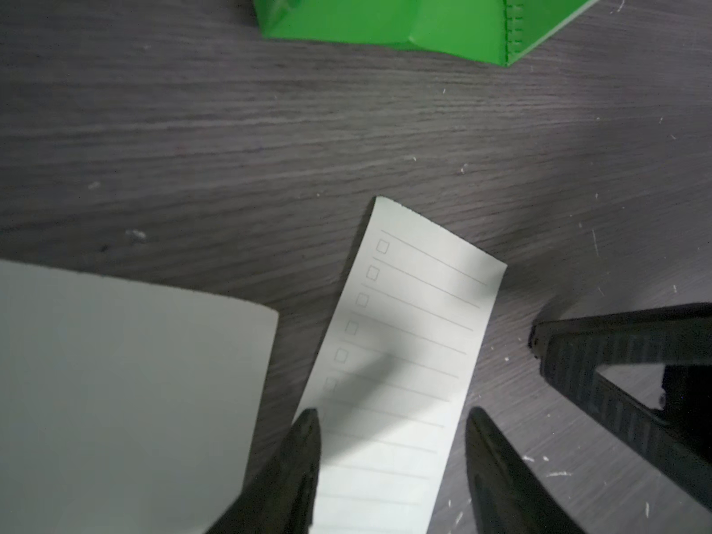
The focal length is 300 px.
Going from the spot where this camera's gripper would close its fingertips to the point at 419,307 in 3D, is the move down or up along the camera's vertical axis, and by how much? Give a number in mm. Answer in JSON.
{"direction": "up", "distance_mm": 32}

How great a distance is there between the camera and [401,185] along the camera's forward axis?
0.113 metres

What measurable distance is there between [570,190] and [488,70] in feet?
0.237

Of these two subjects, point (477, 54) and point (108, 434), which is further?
point (477, 54)

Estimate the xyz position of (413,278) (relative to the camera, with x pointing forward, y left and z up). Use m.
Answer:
(0.116, -0.023, -0.004)

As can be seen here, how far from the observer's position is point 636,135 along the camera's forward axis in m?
0.162

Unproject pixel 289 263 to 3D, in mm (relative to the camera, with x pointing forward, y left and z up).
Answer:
(101, 21, 1)

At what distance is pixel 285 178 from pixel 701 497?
0.457 feet

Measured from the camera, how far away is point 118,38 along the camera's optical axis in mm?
85

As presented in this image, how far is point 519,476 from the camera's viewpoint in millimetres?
65

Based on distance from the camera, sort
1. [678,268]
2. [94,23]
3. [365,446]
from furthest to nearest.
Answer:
[678,268] → [365,446] → [94,23]

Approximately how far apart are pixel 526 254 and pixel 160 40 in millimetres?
153

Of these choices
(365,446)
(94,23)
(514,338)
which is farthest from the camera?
(514,338)

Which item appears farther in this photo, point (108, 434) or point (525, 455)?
point (525, 455)

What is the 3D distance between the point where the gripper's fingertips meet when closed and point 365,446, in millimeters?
22

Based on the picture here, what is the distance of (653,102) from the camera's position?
16.7cm

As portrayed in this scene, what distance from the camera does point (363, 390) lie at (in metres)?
0.111

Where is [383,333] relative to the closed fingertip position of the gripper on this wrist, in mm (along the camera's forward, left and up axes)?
(17, 0, 24)

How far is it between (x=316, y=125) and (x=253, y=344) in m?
0.070

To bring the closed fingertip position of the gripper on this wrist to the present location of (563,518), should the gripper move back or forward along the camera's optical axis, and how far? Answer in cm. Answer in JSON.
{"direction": "back", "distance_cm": 4.0}

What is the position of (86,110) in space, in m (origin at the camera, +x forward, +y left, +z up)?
(0.084, 0.068, 0.038)

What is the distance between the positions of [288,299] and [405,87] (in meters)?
0.085

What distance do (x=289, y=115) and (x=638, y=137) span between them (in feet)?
0.678

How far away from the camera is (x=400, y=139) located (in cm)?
11.2

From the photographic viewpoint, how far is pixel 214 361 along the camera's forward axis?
94 mm

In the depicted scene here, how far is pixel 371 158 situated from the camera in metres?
0.109
